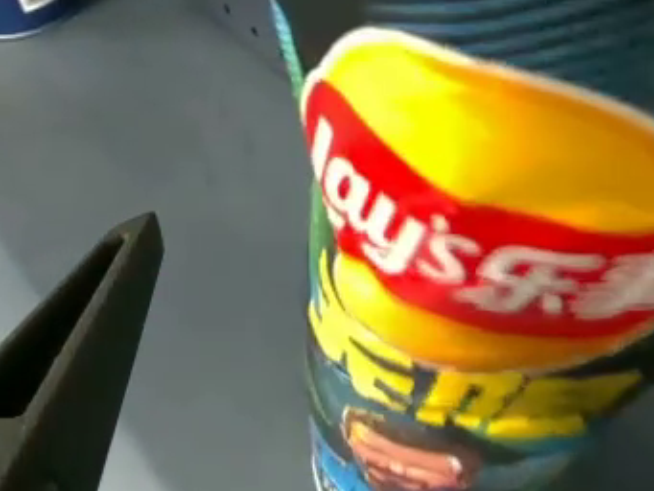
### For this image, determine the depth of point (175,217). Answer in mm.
269

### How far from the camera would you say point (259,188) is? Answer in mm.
280

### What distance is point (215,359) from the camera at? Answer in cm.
23.0

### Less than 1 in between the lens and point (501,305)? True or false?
false

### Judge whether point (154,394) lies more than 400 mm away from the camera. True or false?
false

